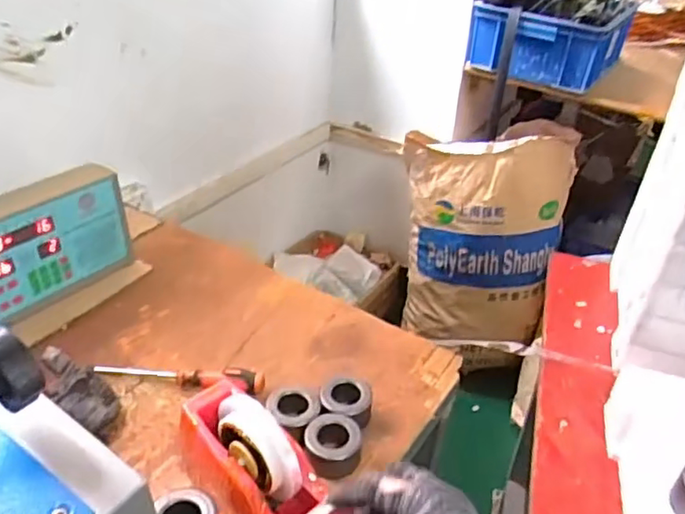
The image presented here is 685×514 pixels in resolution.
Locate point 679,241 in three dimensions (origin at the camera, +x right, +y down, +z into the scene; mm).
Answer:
(348, -16, 616)

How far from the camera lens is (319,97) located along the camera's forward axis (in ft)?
5.57

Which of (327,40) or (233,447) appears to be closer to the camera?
(233,447)

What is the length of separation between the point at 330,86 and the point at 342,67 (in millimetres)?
62

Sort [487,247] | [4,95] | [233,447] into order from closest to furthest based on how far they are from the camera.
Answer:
[233,447], [4,95], [487,247]

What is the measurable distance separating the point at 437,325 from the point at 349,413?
932 millimetres

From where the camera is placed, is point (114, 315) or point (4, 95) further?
point (4, 95)

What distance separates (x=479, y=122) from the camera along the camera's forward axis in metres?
1.62

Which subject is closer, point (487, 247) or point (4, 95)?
point (4, 95)

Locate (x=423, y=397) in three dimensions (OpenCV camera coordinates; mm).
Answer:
(100, 173, 734)

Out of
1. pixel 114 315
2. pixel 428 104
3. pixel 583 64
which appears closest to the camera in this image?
pixel 114 315

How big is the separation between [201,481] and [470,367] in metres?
1.07

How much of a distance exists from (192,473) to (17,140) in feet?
2.34

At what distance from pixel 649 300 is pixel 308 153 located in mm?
1219

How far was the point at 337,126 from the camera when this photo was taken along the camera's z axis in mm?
1737

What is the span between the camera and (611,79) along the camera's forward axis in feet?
4.51

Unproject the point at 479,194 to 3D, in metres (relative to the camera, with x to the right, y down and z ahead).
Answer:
(0.316, -0.143, 1.383)

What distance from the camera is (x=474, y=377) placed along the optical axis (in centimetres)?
157.8

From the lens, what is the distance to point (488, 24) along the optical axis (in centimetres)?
137.6

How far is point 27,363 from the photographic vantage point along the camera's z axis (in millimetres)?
403

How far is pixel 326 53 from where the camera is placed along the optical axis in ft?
5.41

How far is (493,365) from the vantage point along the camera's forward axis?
1.52 metres

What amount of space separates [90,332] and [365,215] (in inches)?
43.30
